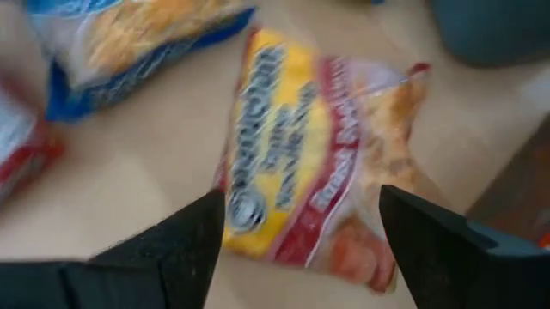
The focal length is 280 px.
<question>Which of these is closer to the viewer: point (373, 117) or point (192, 107)?</question>
<answer>point (373, 117)</answer>
<question>does the camera sit more than 40 centimetres from point (444, 33)</question>
<answer>Nope.</answer>
<question>So how far is point (444, 33) from point (101, 67)? (in centimeters) Just the number.</question>
<answer>22.3</answer>
